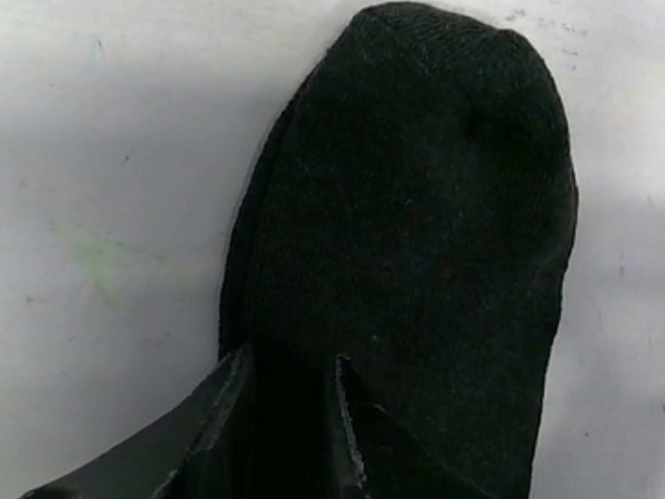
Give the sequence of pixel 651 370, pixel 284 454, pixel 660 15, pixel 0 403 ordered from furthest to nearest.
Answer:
pixel 651 370
pixel 660 15
pixel 284 454
pixel 0 403

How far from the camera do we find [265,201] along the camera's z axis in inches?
5.82

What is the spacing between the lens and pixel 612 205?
0.199 metres

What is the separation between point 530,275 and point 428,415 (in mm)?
44

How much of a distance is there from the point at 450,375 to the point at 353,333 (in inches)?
1.16

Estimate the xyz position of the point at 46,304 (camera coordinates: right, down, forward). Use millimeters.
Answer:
(-54, 10, 132)

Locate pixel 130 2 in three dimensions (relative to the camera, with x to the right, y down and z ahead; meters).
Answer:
(-0.037, -0.045, 0.131)

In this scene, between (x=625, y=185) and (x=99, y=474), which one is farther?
(x=625, y=185)

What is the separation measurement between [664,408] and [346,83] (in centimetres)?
15.1

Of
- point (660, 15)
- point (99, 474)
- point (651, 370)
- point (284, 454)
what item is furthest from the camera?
point (651, 370)

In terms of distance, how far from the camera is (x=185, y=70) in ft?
0.453

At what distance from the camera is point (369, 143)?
0.156 m

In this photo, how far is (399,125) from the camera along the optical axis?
0.519 feet

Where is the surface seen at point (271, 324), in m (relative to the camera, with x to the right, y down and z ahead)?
(-0.013, 0.016, 0.152)

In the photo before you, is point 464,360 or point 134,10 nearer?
point 134,10

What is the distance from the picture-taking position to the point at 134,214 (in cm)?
13.7

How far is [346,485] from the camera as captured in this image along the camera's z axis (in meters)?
0.081

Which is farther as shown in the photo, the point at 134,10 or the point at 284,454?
the point at 284,454

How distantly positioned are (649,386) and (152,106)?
17.0 centimetres

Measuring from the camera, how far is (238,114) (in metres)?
0.144

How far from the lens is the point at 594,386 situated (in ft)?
0.681

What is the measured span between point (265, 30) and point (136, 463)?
3.62 inches

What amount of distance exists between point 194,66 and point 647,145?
0.429ft
